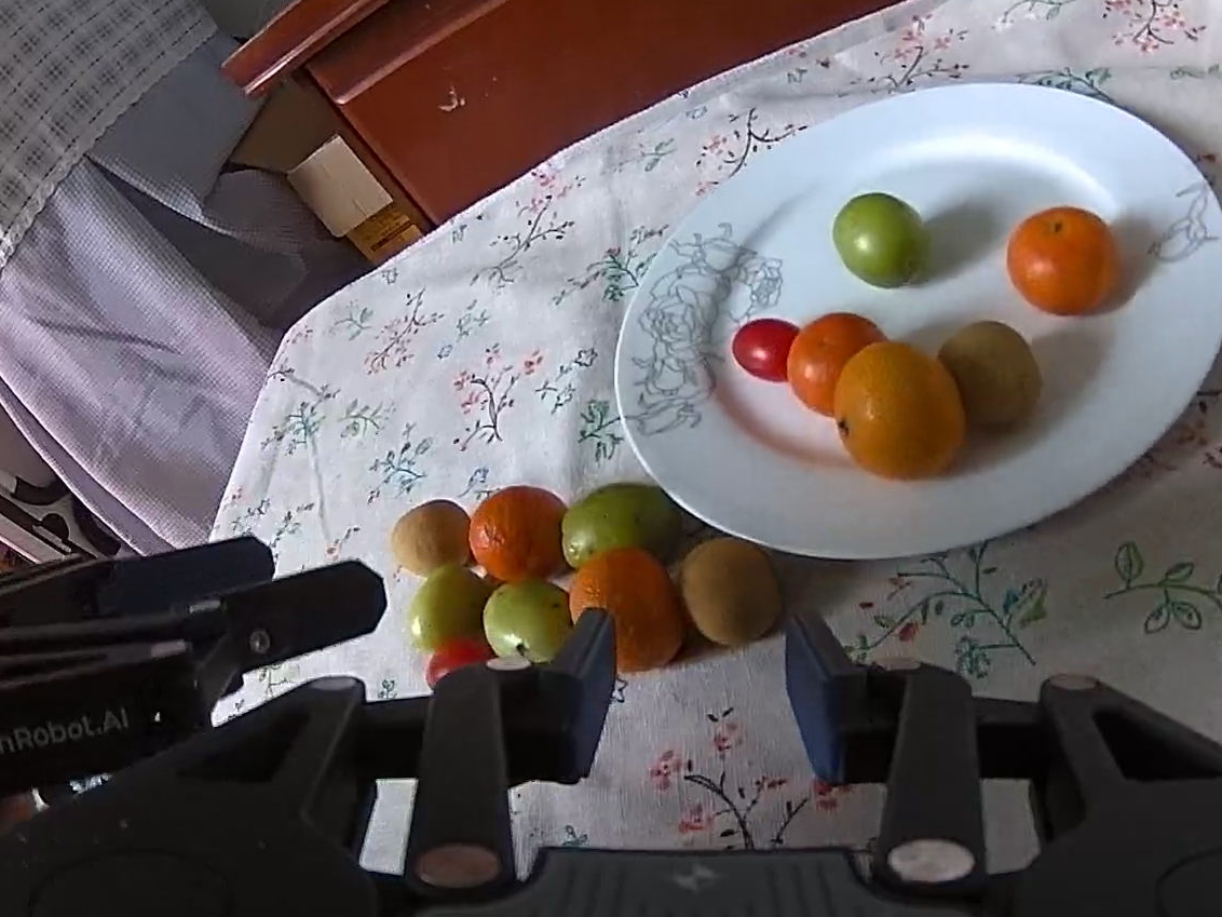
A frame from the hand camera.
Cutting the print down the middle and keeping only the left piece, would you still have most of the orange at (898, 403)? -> No
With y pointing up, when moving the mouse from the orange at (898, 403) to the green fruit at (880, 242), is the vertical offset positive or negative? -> Positive
